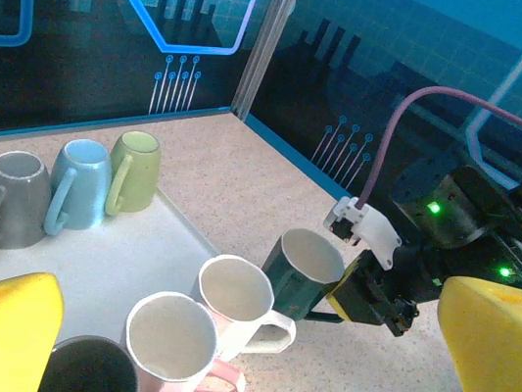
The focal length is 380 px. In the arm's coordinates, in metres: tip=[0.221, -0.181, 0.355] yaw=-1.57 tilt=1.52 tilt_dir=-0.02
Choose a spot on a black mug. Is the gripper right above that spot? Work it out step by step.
Black mug: pixel (83, 363)
Spot straight below the gripper: below the picture
Gap right in the picture ≈ -0.048 m
Gap up in the picture ≈ 0.115 m
Picture right, in the arm's axes = (cos(yaw), sin(yaw)) = (cos(-1.57), sin(-1.57)) = (0.001, -1.000)
Picture up, in the arm's axes = (-sin(yaw), cos(yaw)) = (1.000, 0.001)
Move = gap right × picture right + gap up × picture up = -0.048 × (0.001, -1.000) + 0.115 × (1.000, 0.001) = (0.115, 0.048) m
Target = tip + move = (0.221, -0.181) + (0.115, 0.048) = (0.336, -0.133) m
Length of the move = √(0.115² + 0.048²) = 0.125 m
Lined up (within 0.02 m)? 0.125 ≥ 0.02, so no
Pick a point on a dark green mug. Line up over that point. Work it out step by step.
Dark green mug: pixel (304, 267)
Spot straight below the gripper: below the picture
Gap right in the picture ≈ 0.151 m
Gap up in the picture ≈ 0.260 m
Picture right, in the arm's axes = (cos(yaw), sin(yaw)) = (cos(-1.57), sin(-1.57)) = (0.001, -1.000)
Picture up, in the arm's axes = (-sin(yaw), cos(yaw)) = (1.000, 0.001)
Move = gap right × picture right + gap up × picture up = 0.151 × (0.001, -1.000) + 0.260 × (1.000, 0.001) = (0.260, -0.151) m
Target = tip + move = (0.221, -0.181) + (0.260, -0.151) = (0.481, -0.332) m
Length of the move = √(0.260² + (-0.151)²) = 0.301 m
Already lined up (within 0.02 m)? 0.301 ≥ 0.02, so no
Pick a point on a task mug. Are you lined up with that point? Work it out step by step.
Task mug: pixel (14, 198)
Spot straight below the gripper: below the picture
Gap right in the picture ≈ -0.186 m
Gap up in the picture ≈ 0.273 m
Picture right, in the arm's axes = (cos(yaw), sin(yaw)) = (cos(-1.57), sin(-1.57)) = (0.001, -1.000)
Picture up, in the arm's axes = (-sin(yaw), cos(yaw)) = (1.000, 0.001)
Move = gap right × picture right + gap up × picture up = -0.186 × (0.001, -1.000) + 0.273 × (1.000, 0.001) = (0.273, 0.186) m
Target = tip + move = (0.221, -0.181) + (0.273, 0.186) = (0.494, 0.005) m
Length of the move = √(0.273² + 0.186²) = 0.330 m
Lined up (within 0.02 m)? 0.330 ≥ 0.02, so no
